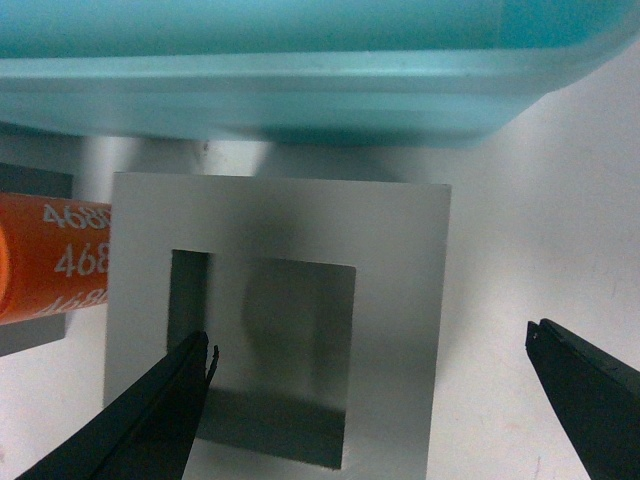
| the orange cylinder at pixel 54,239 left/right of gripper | left |
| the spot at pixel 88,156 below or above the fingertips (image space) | above |
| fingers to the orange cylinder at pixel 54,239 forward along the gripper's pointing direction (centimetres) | 4.3 |
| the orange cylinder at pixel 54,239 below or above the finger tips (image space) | above |
